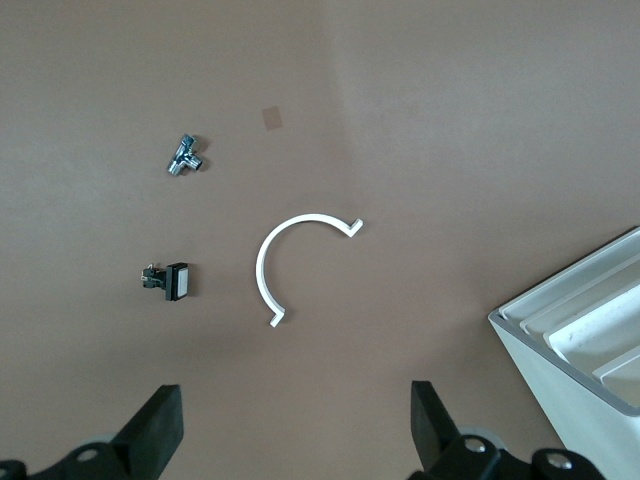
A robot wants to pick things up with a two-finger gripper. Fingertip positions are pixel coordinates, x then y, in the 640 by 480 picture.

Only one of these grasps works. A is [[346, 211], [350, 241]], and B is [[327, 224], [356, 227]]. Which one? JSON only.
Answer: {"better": "A", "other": "too_narrow"}

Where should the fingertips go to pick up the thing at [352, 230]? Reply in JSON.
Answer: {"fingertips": [[339, 240], [343, 211]]}

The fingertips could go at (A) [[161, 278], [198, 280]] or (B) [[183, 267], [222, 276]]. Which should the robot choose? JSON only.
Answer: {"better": "A", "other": "finger_hits_object"}

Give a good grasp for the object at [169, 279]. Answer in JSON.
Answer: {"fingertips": [[177, 258], [182, 301]]}

